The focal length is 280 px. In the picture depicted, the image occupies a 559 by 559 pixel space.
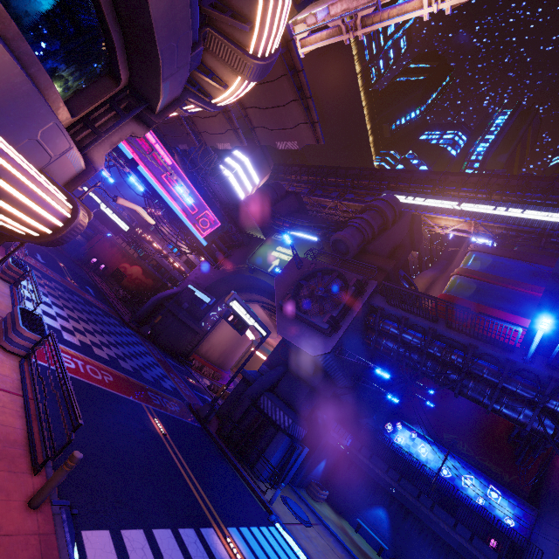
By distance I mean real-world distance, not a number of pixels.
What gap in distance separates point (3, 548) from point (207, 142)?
56.4ft

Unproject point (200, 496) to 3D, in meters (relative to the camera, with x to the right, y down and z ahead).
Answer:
(-2.94, 8.06, 10.38)

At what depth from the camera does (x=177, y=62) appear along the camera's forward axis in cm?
444

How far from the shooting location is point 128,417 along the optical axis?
11.7 meters

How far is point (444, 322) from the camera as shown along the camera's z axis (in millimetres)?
15055

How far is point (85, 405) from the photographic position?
10.1 metres

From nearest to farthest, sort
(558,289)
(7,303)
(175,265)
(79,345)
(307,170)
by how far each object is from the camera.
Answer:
(7,303)
(79,345)
(558,289)
(175,265)
(307,170)

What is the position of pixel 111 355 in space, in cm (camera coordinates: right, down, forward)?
(-1019, 458, 1694)

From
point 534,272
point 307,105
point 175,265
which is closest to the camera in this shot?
point 307,105

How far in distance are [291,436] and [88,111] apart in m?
18.8

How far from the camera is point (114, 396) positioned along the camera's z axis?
12414 millimetres

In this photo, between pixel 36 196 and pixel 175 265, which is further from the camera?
pixel 175 265

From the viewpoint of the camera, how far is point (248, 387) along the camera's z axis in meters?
22.2

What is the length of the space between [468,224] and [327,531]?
4258cm

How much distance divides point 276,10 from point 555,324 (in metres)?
22.3

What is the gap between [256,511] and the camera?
41.6 feet

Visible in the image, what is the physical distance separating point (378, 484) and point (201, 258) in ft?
156

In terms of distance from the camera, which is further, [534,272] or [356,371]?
[534,272]

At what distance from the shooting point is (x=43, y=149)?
3.59 m

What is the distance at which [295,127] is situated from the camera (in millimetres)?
11180

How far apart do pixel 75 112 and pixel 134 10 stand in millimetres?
1880

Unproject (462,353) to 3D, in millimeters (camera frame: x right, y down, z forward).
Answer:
(9703, 3913, 14820)

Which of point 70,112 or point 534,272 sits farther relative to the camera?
point 534,272
